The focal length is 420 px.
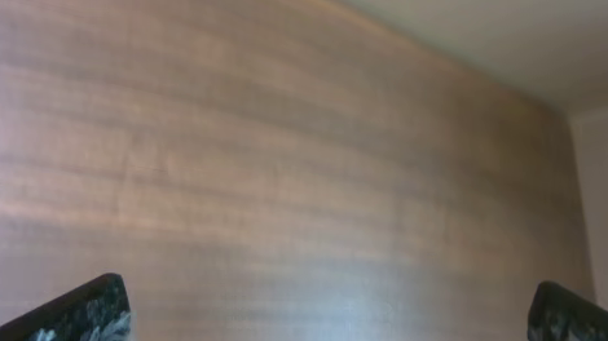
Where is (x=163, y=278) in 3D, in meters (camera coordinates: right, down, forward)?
(-0.139, 0.107, 0.434)

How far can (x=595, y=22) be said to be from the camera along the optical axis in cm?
63.8

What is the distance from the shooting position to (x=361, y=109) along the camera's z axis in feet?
2.035

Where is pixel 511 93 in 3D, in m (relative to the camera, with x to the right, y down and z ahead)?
(0.442, -0.164, 0.854)

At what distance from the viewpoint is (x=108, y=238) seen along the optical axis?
416 millimetres

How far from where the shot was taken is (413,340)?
580 millimetres

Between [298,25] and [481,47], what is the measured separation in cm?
36.3

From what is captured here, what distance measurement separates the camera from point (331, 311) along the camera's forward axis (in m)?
0.523

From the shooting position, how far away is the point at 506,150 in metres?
0.797

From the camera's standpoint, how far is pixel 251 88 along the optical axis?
532mm

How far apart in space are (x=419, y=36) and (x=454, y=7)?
0.090 m

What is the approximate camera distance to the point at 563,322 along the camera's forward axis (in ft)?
0.264

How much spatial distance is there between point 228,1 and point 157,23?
0.102 metres

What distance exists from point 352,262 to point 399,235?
0.309ft

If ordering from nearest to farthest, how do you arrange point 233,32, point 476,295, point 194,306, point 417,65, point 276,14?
point 194,306
point 233,32
point 276,14
point 476,295
point 417,65

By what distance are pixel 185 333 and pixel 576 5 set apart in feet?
2.314

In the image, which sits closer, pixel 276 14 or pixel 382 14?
pixel 276 14

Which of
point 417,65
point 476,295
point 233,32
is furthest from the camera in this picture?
point 417,65

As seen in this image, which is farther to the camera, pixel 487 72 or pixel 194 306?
pixel 487 72

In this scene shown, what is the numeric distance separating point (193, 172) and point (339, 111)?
22.9 cm

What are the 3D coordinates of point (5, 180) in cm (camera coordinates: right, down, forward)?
(-26.0, 0.8, 38.5)

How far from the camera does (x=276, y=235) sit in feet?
1.662

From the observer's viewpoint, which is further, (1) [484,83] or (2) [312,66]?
(1) [484,83]
